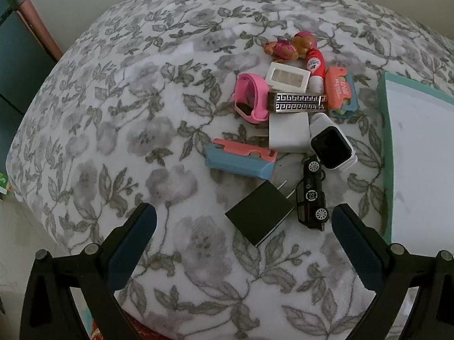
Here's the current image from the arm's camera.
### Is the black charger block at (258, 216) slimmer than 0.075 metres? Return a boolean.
True

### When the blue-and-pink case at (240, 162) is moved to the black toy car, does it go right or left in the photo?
Right

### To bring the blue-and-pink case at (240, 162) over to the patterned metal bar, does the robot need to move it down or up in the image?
Up

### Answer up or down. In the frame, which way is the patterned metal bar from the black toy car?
Up

